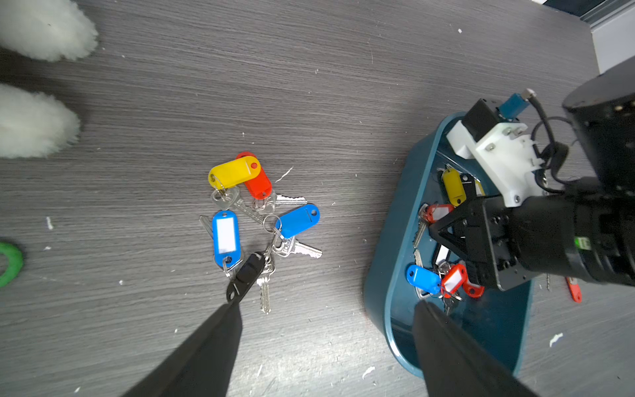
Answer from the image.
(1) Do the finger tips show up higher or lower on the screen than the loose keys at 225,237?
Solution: The finger tips are lower in the shot.
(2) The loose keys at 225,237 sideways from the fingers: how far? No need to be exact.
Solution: Lining my fingers up with the loose keys at 225,237 takes a sideways move of 9 cm to the left.
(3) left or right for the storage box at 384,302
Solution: For alignment with the storage box at 384,302, the direction of travel is right.
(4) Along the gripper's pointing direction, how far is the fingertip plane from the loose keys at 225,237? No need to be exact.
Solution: The axial distance from the jaws to the loose keys at 225,237 is 10 cm.
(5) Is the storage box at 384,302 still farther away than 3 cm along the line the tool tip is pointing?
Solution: yes
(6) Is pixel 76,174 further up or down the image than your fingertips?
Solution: In the image, pixel 76,174 appears further up.
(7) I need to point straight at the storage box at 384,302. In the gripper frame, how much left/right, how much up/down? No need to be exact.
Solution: The alignment correction needed for the storage box at 384,302 in the gripper's frame is 5 cm to the right and 7 cm down.
